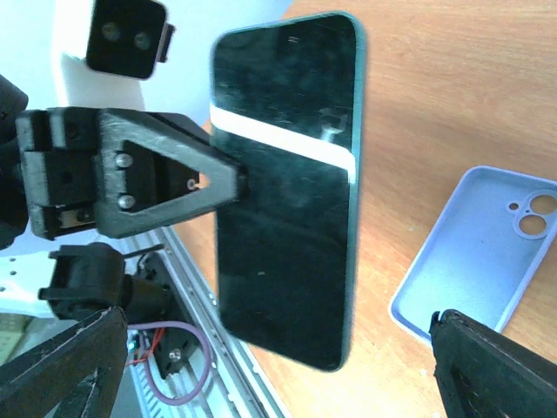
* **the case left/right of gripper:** Right
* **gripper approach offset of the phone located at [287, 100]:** 69 mm
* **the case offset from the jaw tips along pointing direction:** 148 mm
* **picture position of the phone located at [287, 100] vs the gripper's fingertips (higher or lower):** Higher
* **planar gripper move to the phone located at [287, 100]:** 3 mm right / 51 mm up
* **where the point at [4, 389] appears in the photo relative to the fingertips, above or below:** Below
